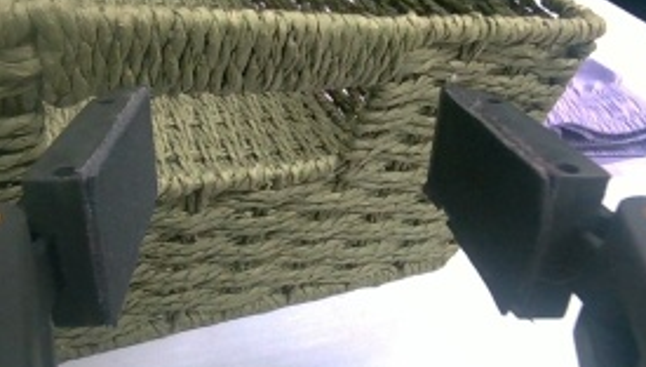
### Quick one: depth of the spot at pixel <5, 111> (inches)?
3.5 in

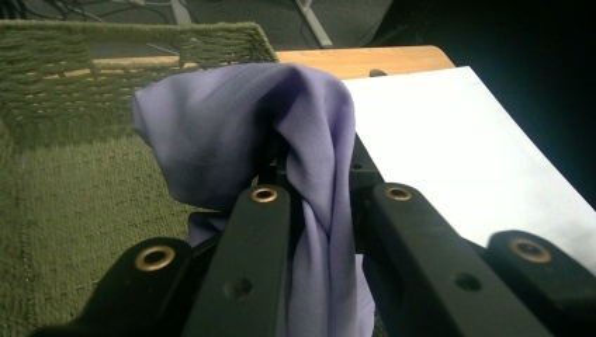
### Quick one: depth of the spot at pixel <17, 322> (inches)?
8.8 in

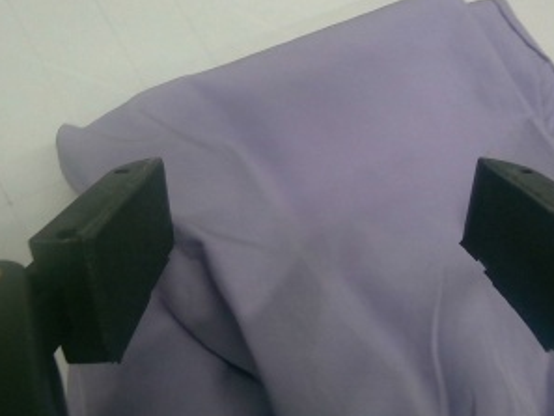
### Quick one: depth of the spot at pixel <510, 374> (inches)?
5.5 in

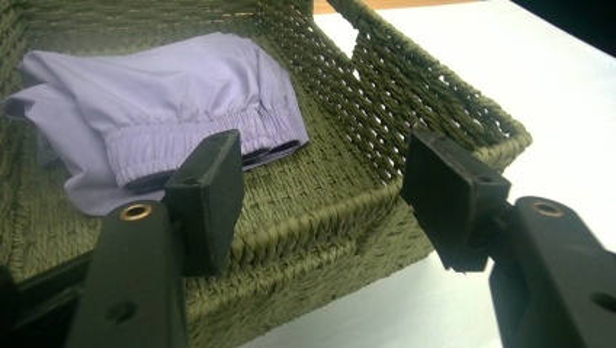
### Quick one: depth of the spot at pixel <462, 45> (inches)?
18.9 in

